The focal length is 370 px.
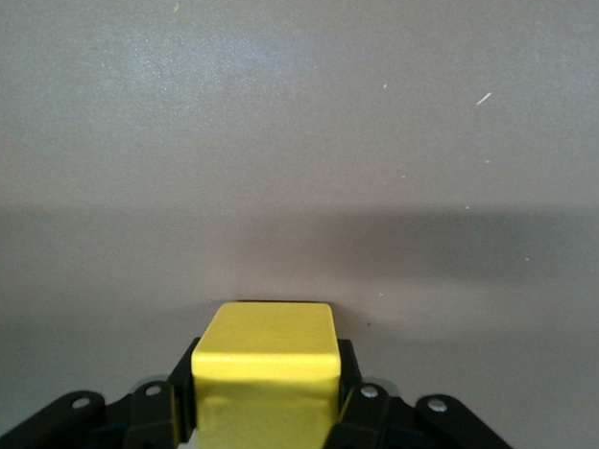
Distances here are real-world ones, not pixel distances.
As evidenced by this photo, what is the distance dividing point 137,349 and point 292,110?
13.7 cm

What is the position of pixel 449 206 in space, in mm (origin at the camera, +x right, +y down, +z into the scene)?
(64, -8, 157)

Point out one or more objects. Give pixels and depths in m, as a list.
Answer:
- block (266, 367): 0.126 m

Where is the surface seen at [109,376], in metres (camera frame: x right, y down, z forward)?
(-0.097, 0.078, 0.188)

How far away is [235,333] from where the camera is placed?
14.1cm

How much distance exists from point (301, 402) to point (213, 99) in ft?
0.41

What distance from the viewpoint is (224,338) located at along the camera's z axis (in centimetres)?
13.8

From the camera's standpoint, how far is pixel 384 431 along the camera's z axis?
0.10 metres

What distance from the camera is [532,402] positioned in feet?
0.56

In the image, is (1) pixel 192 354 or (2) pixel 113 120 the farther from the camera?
(2) pixel 113 120

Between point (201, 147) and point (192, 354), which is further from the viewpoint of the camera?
point (201, 147)

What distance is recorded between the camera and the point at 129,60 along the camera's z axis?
0.16 meters

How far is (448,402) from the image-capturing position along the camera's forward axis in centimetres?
10.6

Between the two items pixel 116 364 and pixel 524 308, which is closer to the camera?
pixel 524 308

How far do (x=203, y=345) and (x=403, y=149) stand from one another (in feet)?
0.36

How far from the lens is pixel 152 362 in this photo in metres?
0.18

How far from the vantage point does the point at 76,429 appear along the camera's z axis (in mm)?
100

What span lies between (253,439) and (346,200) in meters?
0.10
